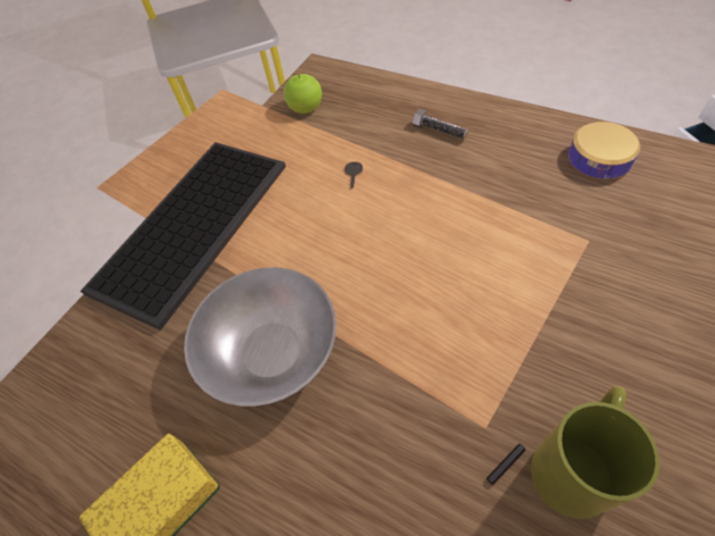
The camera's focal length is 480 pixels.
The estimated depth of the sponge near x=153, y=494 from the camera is 43.9cm.
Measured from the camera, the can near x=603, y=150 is 64.0cm away.
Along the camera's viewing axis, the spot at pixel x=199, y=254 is 62.4cm out.
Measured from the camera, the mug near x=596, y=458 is 45.6cm away.
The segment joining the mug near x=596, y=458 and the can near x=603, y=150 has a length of 39.9cm.
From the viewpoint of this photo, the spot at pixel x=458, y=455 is 47.2cm away.
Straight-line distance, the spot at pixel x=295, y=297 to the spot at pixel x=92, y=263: 152.4cm.
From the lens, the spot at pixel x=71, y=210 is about 195.6cm away.
